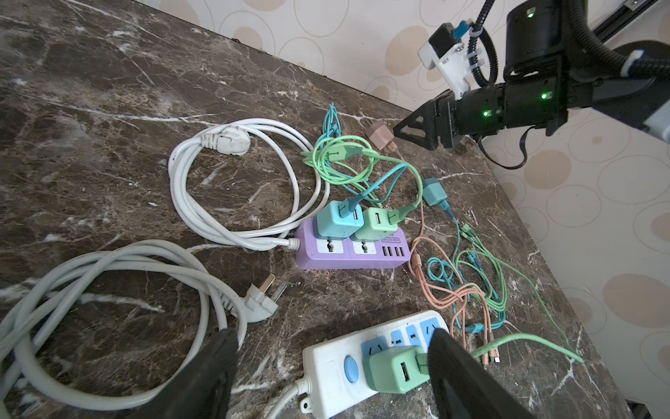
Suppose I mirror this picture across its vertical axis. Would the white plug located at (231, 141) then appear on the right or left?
right

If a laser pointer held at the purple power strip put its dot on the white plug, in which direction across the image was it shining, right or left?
left

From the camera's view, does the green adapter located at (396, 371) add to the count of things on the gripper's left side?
no

